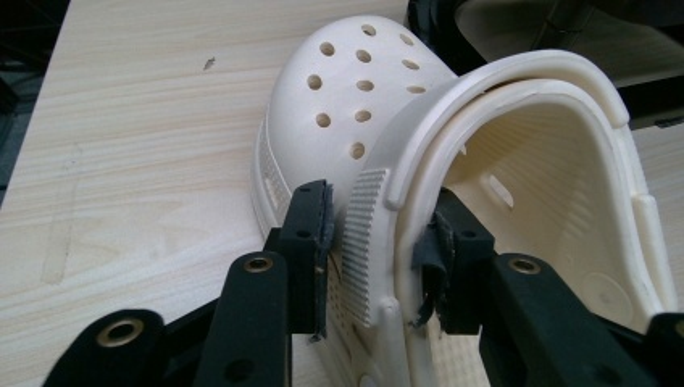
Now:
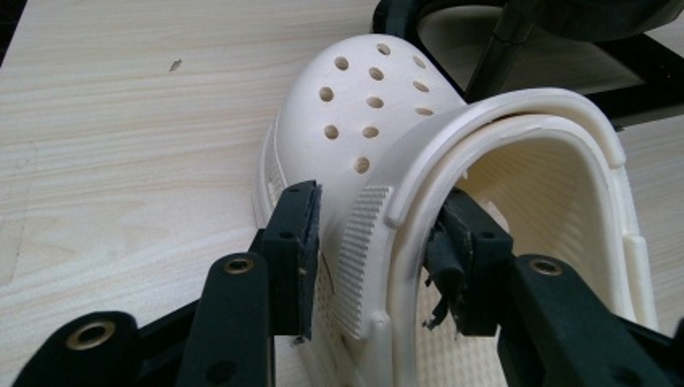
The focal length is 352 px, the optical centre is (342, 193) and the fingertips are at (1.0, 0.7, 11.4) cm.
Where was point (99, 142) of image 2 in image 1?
[138, 143]
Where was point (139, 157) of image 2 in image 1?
[177, 157]
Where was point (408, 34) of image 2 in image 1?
[441, 22]
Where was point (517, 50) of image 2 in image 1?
[574, 37]
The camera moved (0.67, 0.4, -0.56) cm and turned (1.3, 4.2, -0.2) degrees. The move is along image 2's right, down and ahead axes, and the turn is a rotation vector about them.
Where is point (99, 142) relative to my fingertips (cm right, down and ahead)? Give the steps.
Same point in image 1: (138, 143)
Lens distortion: small
With the camera's turn undone = (138, 143) rotated by (-1.3, -4.2, 0.2) degrees = (103, 148)
Shift in y = 148 - 142 = 6 px, too small to triangulate
Depth by eye ≈ 20.7 cm
Right of the camera ≈ -14.5 cm
Down from the camera ≈ -3.1 cm
From the fingertips = (right, down, depth) - fingertips = (-14.5, -3.1, 20.7) - (1.0, 0.7, 11.4) = (-15.5, -3.8, 9.3) cm
Between the fingers? no
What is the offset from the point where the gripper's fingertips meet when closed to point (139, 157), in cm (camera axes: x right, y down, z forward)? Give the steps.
Same point in image 1: (177, 157)
Lens distortion: small
With the camera's turn undone = (177, 157) rotated by (-1.3, -4.2, 0.2) degrees = (145, 163)
Shift in x = 145 - 139 = 6 px, too small to triangulate
Depth by eye ≈ 20.4 cm
Right of the camera ≈ -11.9 cm
Down from the camera ≈ -2.2 cm
From the fingertips = (right, down, depth) - fingertips = (-11.9, -2.2, 20.4) - (1.0, 0.7, 11.4) = (-12.9, -2.9, 9.0) cm
Between the fingers? no
